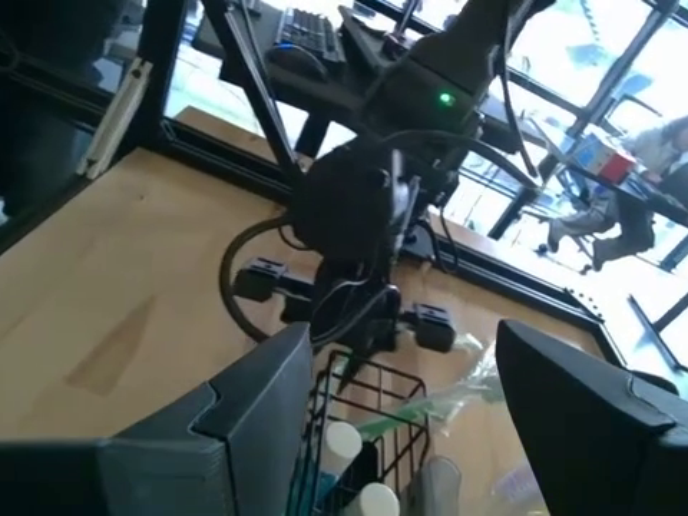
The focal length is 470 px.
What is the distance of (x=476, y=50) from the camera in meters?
0.333

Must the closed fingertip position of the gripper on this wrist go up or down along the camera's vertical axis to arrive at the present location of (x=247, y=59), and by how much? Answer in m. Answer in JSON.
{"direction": "up", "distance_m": 0.250}

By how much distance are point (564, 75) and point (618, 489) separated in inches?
151.23

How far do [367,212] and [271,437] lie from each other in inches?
8.11

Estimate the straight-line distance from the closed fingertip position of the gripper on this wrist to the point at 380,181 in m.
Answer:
0.170

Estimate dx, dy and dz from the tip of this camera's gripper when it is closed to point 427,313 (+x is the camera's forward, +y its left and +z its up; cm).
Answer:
(27.8, -5.5, -2.8)

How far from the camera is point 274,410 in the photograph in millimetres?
75

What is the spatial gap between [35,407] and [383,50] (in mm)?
929

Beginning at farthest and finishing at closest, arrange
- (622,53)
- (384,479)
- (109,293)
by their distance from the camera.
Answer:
1. (622,53)
2. (109,293)
3. (384,479)

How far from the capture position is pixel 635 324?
2.926 meters

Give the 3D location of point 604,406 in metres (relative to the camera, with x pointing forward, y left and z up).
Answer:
(0.064, -0.037, -0.021)

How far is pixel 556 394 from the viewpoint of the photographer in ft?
0.251

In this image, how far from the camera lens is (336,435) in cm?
26.0

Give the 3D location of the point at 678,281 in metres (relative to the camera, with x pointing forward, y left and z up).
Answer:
(3.437, -2.606, -0.184)

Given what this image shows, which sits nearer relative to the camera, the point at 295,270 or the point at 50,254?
the point at 50,254

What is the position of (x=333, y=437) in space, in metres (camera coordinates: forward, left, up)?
(0.257, 0.006, -0.100)

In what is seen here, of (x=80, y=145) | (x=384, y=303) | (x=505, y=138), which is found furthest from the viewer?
(x=505, y=138)

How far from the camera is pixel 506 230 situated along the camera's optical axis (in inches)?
113.46

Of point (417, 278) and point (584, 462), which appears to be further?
point (417, 278)

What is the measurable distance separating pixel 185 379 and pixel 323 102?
66.8cm

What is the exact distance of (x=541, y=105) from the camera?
133.92 inches

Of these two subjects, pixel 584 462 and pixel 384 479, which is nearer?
pixel 584 462

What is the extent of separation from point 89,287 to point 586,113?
3.764 metres

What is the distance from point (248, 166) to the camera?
2.075 feet

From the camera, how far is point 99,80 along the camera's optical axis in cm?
60.9

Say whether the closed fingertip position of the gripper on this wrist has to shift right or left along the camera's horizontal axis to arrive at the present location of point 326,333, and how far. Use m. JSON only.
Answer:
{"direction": "left", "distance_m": 0.027}

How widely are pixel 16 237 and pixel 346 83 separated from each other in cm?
70.4
